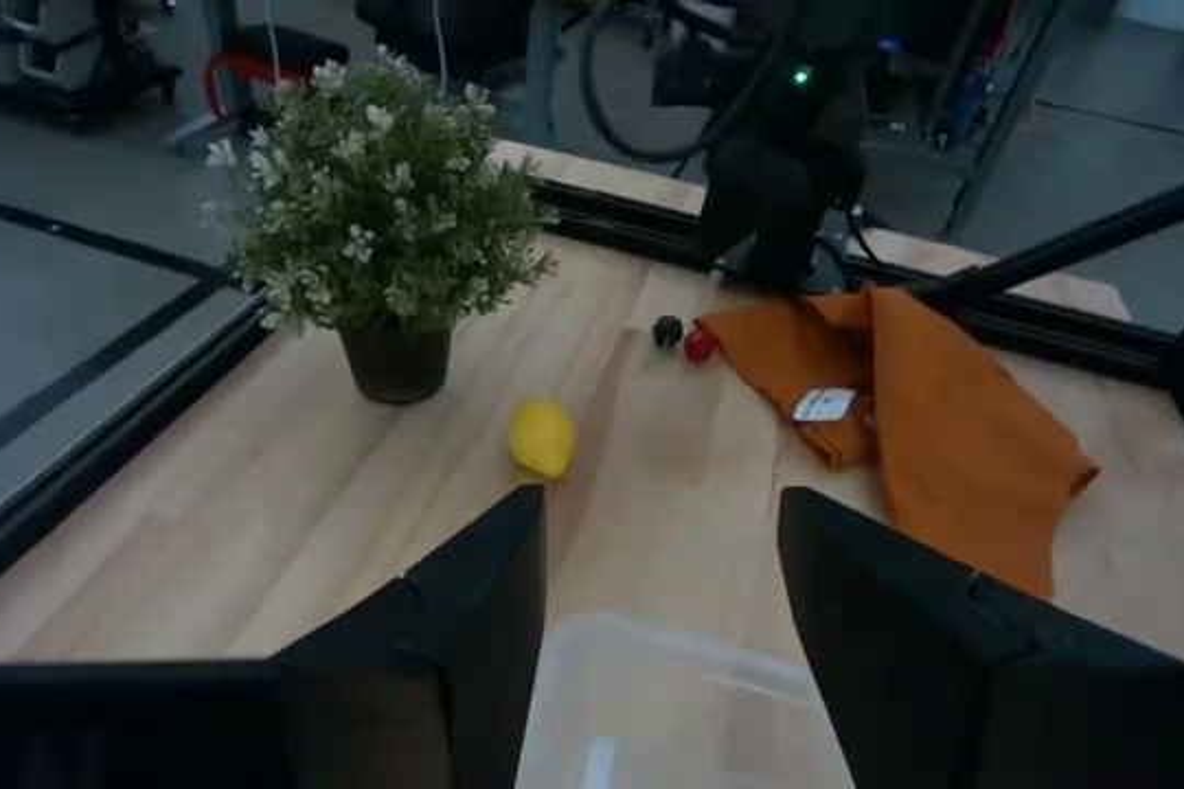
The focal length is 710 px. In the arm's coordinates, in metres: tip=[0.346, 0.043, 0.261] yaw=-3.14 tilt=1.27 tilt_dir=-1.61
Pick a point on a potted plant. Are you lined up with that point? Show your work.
Potted plant: pixel (384, 226)
Going straight down, the gripper lands: below the image
Error right in the image ~ -0.116 m
Error up in the image ~ 0.281 m
Image right, in the arm's axes = (cos(yaw), sin(yaw)) = (cos(-3.14), sin(-3.14)) = (-1.000, -0.002)
Image up, in the arm's axes = (-sin(yaw), cos(yaw)) = (0.002, -1.000)
Move = error right * image right + error up * image up = -0.116 * (-1.000, -0.002) + 0.281 * (0.002, -1.000) = (0.117, -0.281) m
Target = tip + move = (0.346, 0.043) + (0.117, -0.281) = (0.463, -0.238) m
Length of the move = sqrt(0.117**2 + (-0.281)**2) = 0.304 m
Lined up (within 0.02 m)? 0.304 >= 0.02, so no
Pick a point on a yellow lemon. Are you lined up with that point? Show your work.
Yellow lemon: pixel (540, 428)
Going straight down, the gripper lands: below the image
Error right in the image ~ -0.022 m
Error up in the image ~ 0.278 m
Image right, in the arm's axes = (cos(yaw), sin(yaw)) = (cos(-3.14), sin(-3.14)) = (-1.000, -0.002)
Image up, in the arm's axes = (-sin(yaw), cos(yaw)) = (0.002, -1.000)
Move = error right * image right + error up * image up = -0.022 * (-1.000, -0.002) + 0.278 * (0.002, -1.000) = (0.023, -0.278) m
Target = tip + move = (0.346, 0.043) + (0.023, -0.278) = (0.369, -0.235) m
Length of the move = sqrt(0.023**2 + (-0.278)**2) = 0.279 m
Lined up (within 0.02 m)? 0.279 >= 0.02, so no
